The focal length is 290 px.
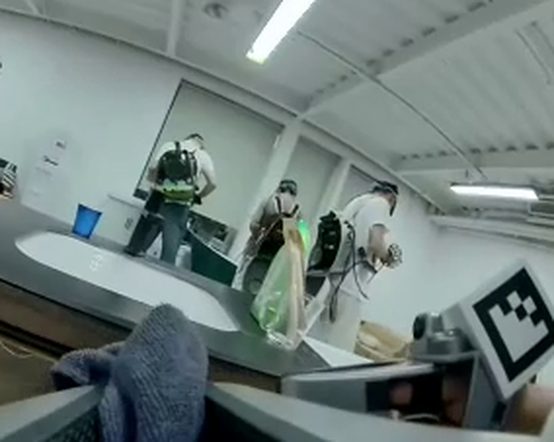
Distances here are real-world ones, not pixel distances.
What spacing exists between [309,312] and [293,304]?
0.152 ft

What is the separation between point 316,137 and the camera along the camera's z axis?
4.56m

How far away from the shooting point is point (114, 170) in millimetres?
3320

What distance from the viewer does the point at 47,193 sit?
2887 millimetres

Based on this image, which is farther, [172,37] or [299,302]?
[172,37]

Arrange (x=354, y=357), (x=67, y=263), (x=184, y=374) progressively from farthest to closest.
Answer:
(x=354, y=357)
(x=67, y=263)
(x=184, y=374)

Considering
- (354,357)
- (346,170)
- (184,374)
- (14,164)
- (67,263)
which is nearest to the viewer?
(184,374)

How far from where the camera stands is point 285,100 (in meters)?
4.10

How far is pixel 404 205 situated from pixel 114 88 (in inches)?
183.68

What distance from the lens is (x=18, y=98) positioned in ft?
8.67

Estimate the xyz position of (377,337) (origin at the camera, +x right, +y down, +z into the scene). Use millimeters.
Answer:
(1095, 1166, 3133)

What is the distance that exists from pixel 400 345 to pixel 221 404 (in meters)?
3.34

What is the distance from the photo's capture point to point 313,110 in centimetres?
396.3

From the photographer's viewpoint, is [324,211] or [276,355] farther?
[324,211]

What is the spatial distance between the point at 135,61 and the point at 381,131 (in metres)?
3.37

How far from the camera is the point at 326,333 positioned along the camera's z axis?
6.112 feet

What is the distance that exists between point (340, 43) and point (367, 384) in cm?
323.6

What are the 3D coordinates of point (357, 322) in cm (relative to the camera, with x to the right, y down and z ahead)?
(53.1, 61.6, 191.6)

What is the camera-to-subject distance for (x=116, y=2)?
2.70 m

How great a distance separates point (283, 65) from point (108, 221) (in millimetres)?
2807

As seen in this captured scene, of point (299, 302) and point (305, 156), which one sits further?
point (305, 156)

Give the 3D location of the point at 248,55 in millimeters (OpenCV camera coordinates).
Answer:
(-178, -1639, 2838)

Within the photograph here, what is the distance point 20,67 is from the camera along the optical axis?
8.603 feet
